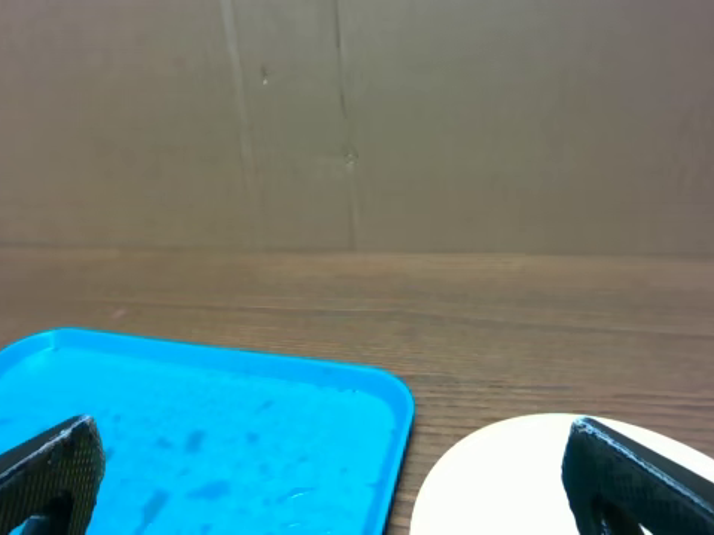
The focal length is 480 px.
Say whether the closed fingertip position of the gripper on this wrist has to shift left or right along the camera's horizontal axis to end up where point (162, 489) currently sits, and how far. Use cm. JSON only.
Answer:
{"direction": "left", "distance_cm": 12.3}

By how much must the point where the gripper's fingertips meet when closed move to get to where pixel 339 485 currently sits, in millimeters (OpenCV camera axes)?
(-6, 104, 212)

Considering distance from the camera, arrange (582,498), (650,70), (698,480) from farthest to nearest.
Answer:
1. (650,70)
2. (582,498)
3. (698,480)

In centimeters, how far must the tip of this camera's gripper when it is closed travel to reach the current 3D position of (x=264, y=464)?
25.8

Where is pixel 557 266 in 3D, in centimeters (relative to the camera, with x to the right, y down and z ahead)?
(23.3, -0.1, 57.7)

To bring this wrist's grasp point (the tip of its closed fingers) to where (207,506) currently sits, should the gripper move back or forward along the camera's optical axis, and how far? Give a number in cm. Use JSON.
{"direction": "forward", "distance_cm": 20.2}

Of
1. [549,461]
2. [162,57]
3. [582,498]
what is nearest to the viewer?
[582,498]

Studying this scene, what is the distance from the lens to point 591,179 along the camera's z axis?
0.556 meters

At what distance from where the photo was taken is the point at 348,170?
612mm

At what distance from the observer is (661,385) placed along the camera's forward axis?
378mm

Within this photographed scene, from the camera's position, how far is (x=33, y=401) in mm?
404

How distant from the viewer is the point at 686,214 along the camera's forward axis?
1.809 feet

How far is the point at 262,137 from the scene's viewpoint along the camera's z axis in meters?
0.619

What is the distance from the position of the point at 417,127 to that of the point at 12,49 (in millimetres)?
576

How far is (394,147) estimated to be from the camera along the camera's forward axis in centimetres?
58.8

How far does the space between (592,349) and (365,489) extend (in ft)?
0.793

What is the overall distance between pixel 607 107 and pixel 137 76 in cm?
57.1

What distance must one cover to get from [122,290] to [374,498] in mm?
452

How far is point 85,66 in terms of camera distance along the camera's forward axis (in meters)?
0.631

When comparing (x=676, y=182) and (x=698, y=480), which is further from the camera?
(x=676, y=182)

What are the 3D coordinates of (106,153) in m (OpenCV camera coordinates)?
(-0.366, -0.166, 0.681)

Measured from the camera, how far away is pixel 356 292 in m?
0.555

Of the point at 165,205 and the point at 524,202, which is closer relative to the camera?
the point at 524,202

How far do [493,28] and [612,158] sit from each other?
0.192 m

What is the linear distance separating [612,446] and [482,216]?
53.8cm

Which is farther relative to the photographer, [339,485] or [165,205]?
[165,205]

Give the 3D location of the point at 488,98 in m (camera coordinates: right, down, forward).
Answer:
(0.145, -0.188, 0.542)
